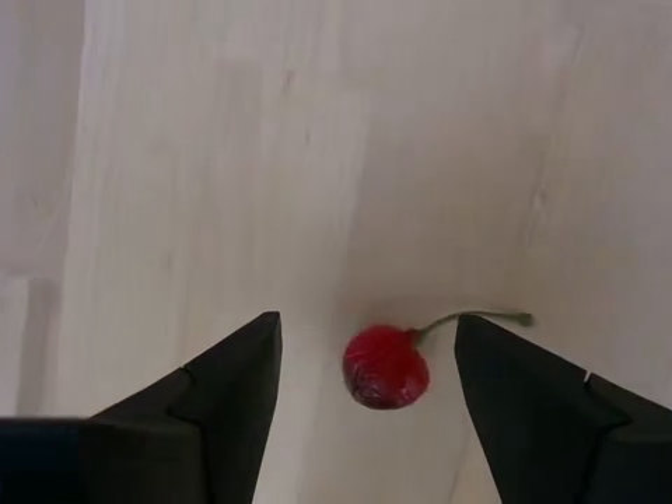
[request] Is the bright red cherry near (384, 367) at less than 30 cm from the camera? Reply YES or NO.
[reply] YES
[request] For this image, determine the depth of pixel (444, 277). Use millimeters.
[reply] 135 mm from the camera.
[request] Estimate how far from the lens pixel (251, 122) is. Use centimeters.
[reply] About 13.6 cm from the camera.
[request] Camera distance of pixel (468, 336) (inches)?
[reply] 3.8 in or so.
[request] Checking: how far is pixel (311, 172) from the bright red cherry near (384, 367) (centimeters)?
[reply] 6.1 cm or so.
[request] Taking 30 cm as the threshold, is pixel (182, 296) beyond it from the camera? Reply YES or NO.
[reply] NO
